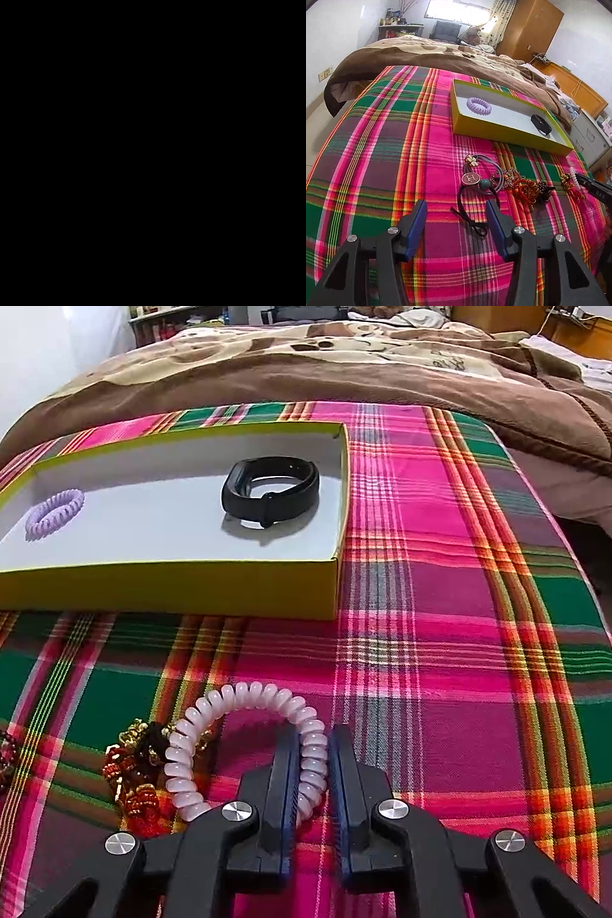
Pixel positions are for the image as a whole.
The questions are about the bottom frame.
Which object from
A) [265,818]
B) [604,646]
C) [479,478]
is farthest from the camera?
[479,478]

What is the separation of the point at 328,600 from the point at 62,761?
0.128 meters

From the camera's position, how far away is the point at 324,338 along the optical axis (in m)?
0.908

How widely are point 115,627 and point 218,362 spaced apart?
80.5 cm

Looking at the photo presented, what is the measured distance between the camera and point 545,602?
0.163 m

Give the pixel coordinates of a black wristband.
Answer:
(269, 493)

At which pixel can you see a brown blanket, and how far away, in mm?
(343, 384), 624 mm

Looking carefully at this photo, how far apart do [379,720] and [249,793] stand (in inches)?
2.50

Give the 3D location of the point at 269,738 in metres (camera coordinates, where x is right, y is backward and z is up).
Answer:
(-0.013, -0.128, -0.045)

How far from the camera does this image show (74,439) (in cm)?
37.8

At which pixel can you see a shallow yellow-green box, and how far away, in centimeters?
[128,587], 15.4 centimeters

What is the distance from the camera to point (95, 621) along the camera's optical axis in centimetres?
16.9

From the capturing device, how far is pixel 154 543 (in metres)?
0.203

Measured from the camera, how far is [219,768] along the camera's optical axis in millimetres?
121

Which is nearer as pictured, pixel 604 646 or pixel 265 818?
pixel 265 818

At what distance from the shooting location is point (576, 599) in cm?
16.3

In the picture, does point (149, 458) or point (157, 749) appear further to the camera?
point (149, 458)

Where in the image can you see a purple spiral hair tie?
[54,514]

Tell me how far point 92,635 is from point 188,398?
0.664 m

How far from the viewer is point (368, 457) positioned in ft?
0.877

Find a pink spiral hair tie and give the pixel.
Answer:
(245, 698)

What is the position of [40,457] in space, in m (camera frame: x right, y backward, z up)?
(-0.332, -0.360, 0.202)
